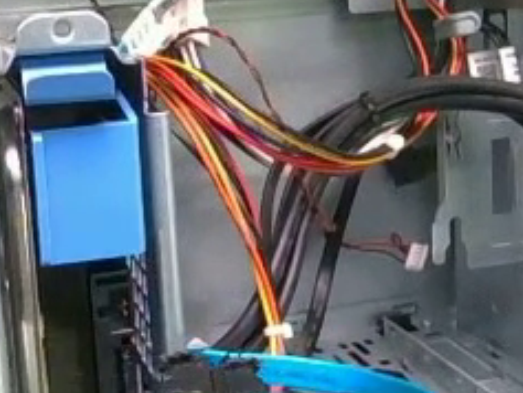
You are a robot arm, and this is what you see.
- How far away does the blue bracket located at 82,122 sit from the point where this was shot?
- It's roughly 6.7 inches from the lens.
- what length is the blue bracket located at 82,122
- 1.6 inches or so.
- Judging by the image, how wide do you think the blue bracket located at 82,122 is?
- It measures about 0.8 inches.
